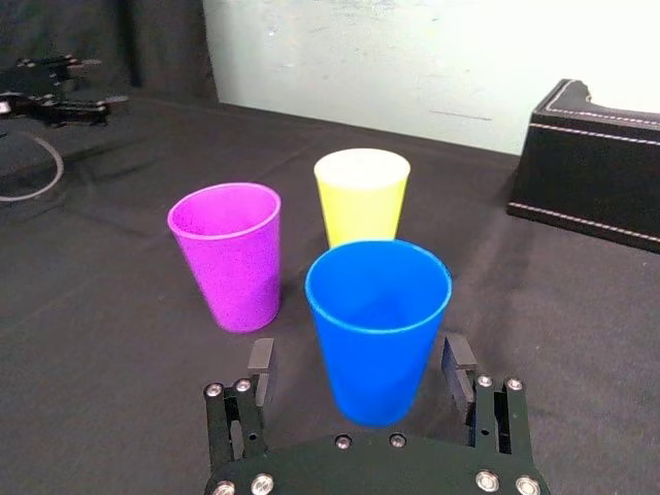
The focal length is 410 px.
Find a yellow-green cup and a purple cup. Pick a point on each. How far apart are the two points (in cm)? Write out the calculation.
Yellow-green cup: pixel (363, 175), depth ≈ 29.6 cm
Purple cup: pixel (225, 224), depth ≈ 27.3 cm
Gap in the image plane ≈ 10.1 cm
Depth gap = 29.6 - 27.3 = 2.3 cm
Distance = √(gap in the image plane² + depth gap²) = √(10.1² + 2.3²) = 10.4 cm
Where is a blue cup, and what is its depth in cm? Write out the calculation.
Location: (378, 294)
Edges: (337, 403), (394, 240)
Apparent size = √((394 - 337)² + (403 - 240)²) = 173 px
Physical size ≈ 8.9 cm
Distance from the camera = focal length · physical size / apparent size = 410 · 8.9 / 173 = 21.1 cm
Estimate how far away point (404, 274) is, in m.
0.208
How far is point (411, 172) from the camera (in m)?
0.455
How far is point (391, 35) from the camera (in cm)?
75.5
